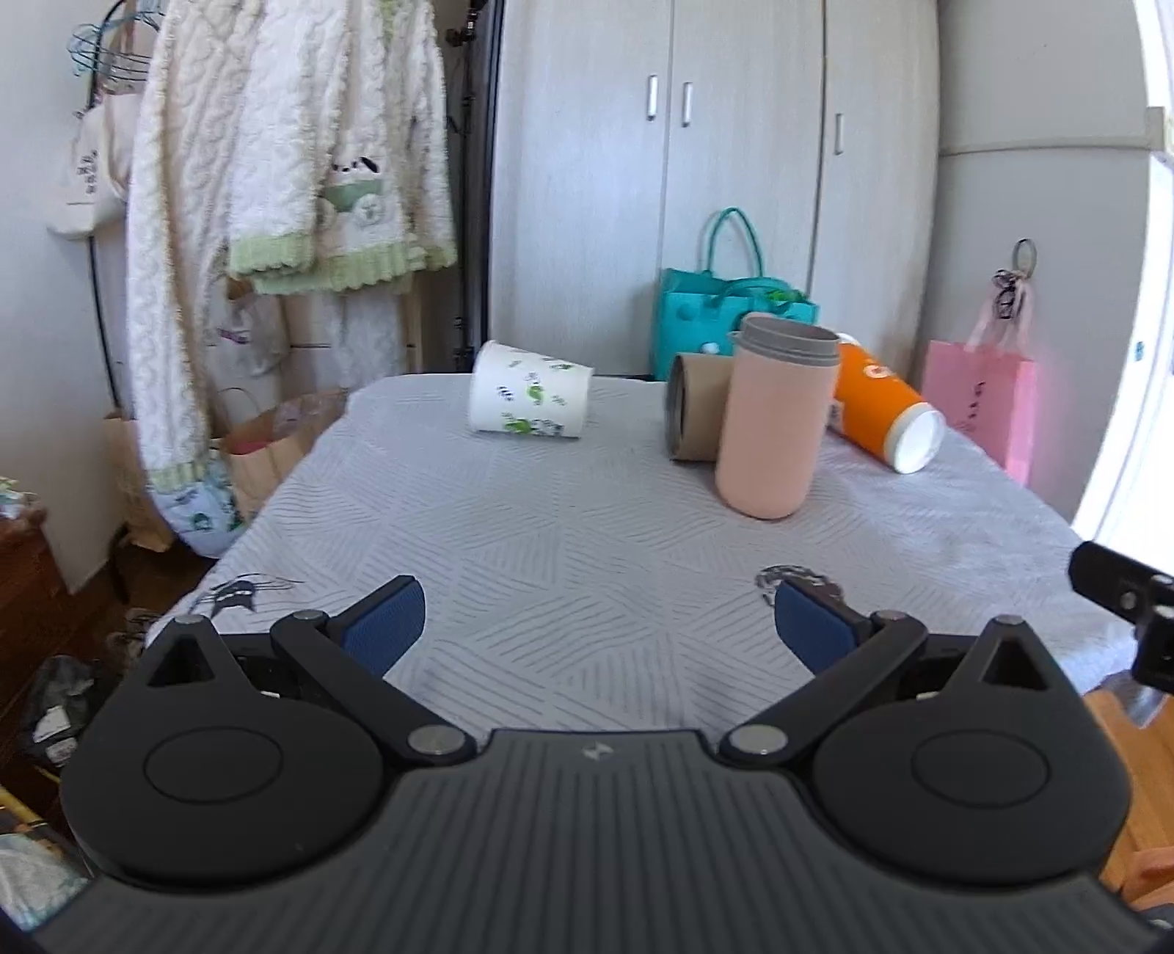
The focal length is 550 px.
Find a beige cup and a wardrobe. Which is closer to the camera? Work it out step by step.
Beige cup: at (784, 362), depth ≈ 27.2 cm
Wardrobe: at (646, 117), depth ≈ 93.6 cm
Comparison: 27.2 < 93.6
Closer: beige cup
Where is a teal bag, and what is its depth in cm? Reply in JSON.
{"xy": [698, 312], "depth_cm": 91.9}
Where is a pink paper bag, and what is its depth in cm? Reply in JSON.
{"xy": [984, 385], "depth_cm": 87.6}
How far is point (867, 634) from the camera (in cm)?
9.5
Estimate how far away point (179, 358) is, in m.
0.667
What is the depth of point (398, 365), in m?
1.103
